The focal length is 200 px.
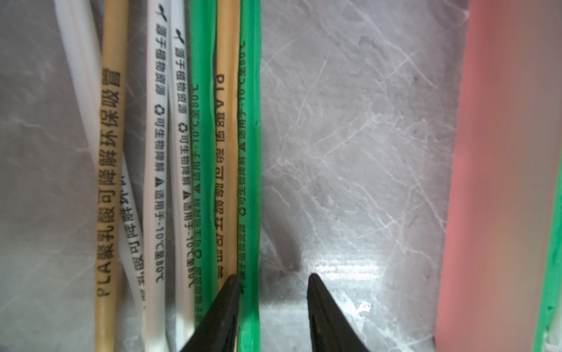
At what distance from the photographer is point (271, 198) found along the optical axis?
102 millimetres

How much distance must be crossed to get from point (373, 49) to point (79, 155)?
0.150 meters

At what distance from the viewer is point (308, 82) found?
0.097 m

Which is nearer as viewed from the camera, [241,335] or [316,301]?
[316,301]

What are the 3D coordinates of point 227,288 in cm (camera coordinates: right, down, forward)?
(-2.2, 4.3, 8.1)

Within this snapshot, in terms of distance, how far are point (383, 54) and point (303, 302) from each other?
128mm

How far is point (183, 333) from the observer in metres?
0.098

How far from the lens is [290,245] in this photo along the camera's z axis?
105 millimetres

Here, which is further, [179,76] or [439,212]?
[439,212]

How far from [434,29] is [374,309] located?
5.59 inches

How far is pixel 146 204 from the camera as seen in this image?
0.088 metres

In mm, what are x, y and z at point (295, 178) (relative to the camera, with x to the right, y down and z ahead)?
(7, 1, 102)

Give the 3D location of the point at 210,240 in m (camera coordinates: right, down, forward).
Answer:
(-0.034, 0.029, 0.094)

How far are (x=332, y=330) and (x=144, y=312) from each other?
8.9 centimetres

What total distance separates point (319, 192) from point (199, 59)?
0.270 feet

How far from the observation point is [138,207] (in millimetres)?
96

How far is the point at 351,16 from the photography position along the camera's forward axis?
0.096 m

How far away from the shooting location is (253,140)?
0.095 metres

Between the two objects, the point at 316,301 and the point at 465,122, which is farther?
the point at 465,122

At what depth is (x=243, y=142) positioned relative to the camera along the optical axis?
0.308 feet

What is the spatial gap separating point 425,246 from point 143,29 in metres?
0.176
